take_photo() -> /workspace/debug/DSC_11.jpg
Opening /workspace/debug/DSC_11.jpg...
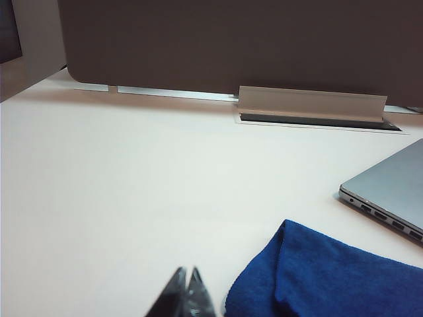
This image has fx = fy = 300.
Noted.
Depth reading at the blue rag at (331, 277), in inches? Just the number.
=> 11.3
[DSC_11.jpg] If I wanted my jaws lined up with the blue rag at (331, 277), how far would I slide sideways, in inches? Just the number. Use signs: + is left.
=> -4.6
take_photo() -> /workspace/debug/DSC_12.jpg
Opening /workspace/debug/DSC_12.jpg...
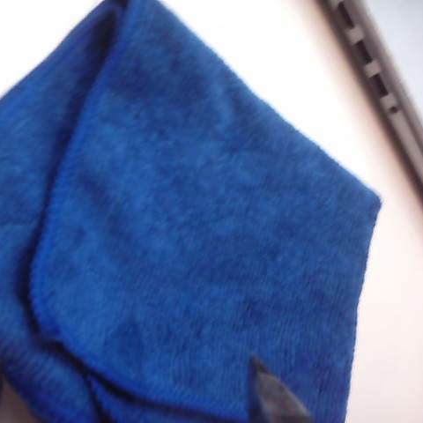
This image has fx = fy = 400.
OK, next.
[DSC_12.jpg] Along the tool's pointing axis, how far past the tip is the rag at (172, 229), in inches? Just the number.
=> 2.4
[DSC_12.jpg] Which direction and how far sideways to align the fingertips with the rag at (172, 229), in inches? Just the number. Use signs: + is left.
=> -0.5
